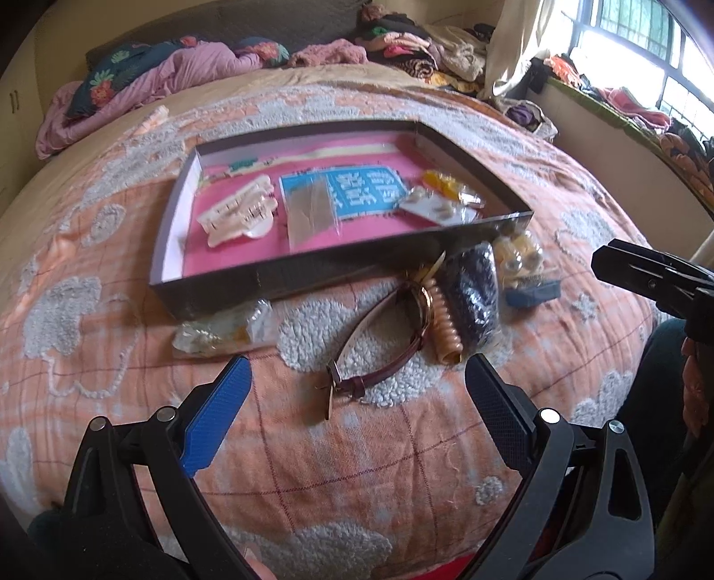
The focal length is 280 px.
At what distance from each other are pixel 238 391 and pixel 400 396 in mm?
90

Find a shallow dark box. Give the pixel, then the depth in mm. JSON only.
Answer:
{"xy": [214, 285], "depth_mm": 145}

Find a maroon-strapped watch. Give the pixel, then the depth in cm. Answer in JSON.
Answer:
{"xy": [379, 343], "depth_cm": 16.7}

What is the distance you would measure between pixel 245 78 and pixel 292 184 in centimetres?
108.8

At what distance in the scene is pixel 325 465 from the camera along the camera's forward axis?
11.9 centimetres

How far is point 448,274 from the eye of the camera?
0.188 metres

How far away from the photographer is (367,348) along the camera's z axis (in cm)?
16.5

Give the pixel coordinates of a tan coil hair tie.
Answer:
(443,325)

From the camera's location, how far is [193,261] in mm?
191

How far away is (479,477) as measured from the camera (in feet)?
0.394

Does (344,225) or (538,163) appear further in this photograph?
(538,163)

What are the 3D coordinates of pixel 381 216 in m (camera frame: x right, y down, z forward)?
(0.022, -0.059, 0.234)

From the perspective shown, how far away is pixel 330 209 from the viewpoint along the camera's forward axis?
20.1cm

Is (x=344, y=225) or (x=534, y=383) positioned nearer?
(x=534, y=383)

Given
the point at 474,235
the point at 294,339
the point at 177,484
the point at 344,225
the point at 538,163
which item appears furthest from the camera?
the point at 538,163

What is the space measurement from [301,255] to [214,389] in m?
0.091

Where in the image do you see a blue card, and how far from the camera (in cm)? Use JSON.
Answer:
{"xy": [361, 190], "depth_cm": 25.5}

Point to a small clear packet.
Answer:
(222, 325)

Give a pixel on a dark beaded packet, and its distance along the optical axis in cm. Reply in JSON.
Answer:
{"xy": [475, 290], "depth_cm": 17.4}

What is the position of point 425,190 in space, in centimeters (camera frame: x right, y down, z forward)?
(6.6, -8.9, 24.6)

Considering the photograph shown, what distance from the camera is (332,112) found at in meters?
0.439

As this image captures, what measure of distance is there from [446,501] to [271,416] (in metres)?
0.112

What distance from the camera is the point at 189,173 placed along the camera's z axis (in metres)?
0.237
